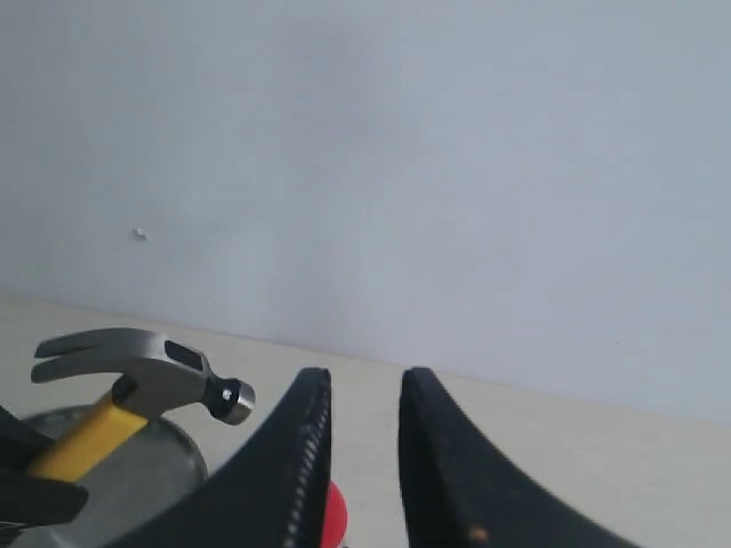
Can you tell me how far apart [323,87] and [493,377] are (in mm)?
372

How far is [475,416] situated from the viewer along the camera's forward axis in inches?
23.92

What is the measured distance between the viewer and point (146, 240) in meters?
0.711

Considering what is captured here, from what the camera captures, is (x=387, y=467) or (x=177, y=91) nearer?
(x=387, y=467)

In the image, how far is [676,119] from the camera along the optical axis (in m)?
0.480

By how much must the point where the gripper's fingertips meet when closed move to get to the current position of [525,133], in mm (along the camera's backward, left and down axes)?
(-400, -148, -143)

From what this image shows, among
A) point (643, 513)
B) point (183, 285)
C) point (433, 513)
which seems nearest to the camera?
point (433, 513)

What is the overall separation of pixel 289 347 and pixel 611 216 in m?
0.404

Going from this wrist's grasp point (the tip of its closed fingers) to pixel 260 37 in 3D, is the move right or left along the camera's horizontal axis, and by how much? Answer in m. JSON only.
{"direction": "left", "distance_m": 0.102}

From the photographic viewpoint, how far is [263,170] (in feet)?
2.027

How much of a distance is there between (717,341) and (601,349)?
0.106m

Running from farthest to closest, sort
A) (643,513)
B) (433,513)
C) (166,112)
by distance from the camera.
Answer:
(166,112)
(643,513)
(433,513)

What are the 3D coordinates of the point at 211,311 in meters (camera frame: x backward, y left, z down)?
(-0.730, 0.196, 0.077)

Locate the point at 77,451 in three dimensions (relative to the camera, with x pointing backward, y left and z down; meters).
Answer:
(-0.282, 0.142, 0.099)

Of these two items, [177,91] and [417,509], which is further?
[177,91]

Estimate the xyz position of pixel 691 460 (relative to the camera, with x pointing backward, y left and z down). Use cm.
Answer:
(-55.8, -32.2, 20.5)

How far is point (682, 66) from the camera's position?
0.462 metres

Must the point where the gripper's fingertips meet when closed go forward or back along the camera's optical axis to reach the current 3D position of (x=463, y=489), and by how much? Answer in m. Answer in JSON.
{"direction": "back", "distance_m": 0.047}

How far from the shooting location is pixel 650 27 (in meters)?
0.457

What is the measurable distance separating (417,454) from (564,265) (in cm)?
50.9

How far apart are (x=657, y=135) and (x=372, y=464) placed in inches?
15.59

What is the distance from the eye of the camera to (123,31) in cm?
59.4

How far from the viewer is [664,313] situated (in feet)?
1.835

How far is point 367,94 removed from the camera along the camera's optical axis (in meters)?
0.547

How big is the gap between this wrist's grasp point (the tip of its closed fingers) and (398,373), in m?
0.562

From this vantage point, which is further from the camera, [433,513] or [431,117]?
[431,117]

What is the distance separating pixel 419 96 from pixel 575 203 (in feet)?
0.587
